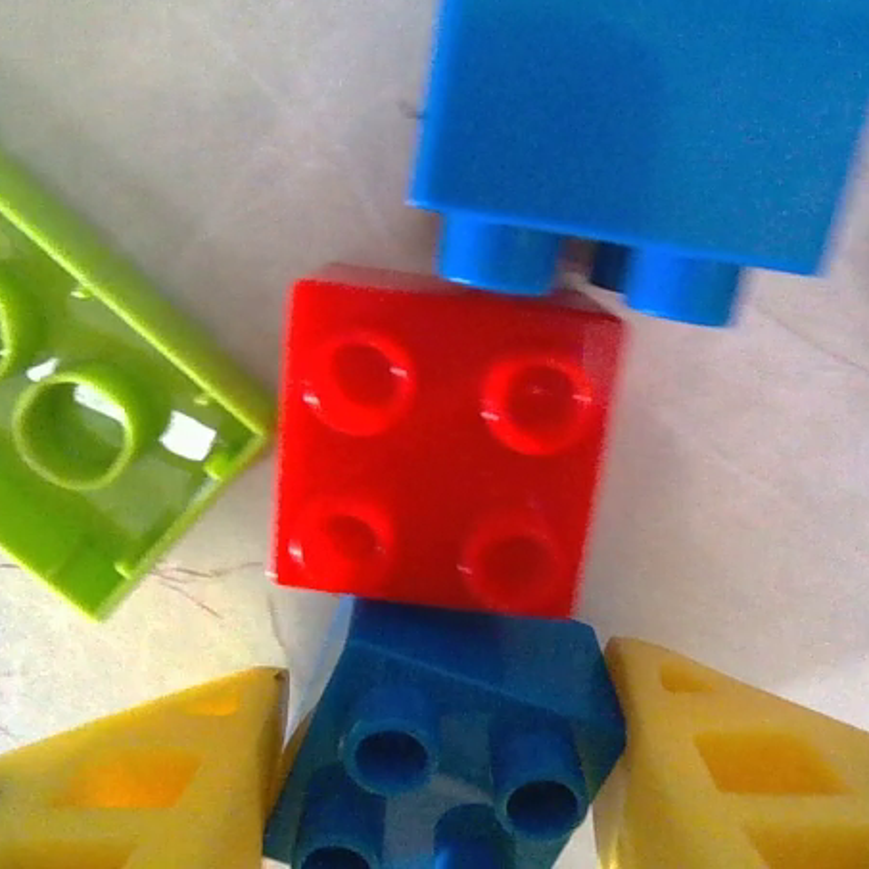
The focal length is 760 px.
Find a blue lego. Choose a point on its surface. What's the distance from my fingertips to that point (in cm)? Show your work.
Where the fingertips would meet: pixel (434, 695), depth: about 9.3 cm
Blue lego: pixel (459, 743), depth: about 7.6 cm
Forward = object depth - fingertip depth = 7.6 - 9.3 = -1.7 cm
Right of the fingertips: about 0.2 cm
Down from the fingertips: about -0.2 cm
Total distance = sqrt(forward^2 + right^2 + down^2) = sqrt((-1.7)^2 + 0.2^2 + (-0.2)^2) = 1.7 cm
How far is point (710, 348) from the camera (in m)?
0.088
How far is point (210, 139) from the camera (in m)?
0.083
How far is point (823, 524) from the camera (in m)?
0.093
